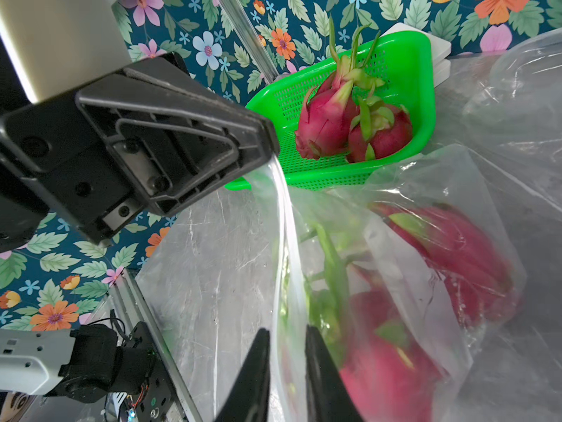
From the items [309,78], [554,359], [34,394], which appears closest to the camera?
[554,359]

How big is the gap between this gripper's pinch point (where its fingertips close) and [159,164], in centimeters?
9.3

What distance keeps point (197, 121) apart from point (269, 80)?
81.2 centimetres

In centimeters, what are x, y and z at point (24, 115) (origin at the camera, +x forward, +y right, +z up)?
(8.5, -9.4, 3.2)

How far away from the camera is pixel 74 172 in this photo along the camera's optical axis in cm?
10.2

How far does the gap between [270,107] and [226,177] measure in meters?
0.50

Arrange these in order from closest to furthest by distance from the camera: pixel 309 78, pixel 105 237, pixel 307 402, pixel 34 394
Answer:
1. pixel 307 402
2. pixel 105 237
3. pixel 34 394
4. pixel 309 78

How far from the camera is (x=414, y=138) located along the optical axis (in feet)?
0.94

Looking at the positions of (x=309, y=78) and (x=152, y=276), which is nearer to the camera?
(x=309, y=78)

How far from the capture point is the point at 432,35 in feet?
1.46

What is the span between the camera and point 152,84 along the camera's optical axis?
3.97 inches

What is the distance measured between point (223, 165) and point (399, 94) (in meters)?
0.46

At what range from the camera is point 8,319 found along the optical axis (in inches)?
21.72

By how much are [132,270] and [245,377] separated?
2.510 feet

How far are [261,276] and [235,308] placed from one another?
70 mm

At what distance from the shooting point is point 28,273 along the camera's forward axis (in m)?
0.55

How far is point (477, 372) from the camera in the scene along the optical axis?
238 millimetres

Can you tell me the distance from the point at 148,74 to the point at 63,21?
4.5cm

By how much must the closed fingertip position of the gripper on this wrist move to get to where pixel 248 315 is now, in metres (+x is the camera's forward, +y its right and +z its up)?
(0.308, -0.056, -0.117)

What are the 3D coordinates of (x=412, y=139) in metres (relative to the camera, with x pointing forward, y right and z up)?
(0.286, 0.160, 0.081)

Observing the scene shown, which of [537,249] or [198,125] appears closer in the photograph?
[198,125]

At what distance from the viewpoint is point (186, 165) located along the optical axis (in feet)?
0.40

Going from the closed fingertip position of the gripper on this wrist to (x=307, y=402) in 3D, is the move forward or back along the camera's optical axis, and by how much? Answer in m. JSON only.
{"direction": "back", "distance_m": 0.023}

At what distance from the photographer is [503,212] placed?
0.29 metres

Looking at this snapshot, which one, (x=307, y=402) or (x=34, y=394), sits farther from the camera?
(x=34, y=394)

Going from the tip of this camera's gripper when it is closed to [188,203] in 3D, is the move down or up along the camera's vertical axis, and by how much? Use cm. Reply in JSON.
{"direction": "up", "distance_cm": 5.2}

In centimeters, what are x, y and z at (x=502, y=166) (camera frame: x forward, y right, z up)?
(30.9, 29.0, 5.4)
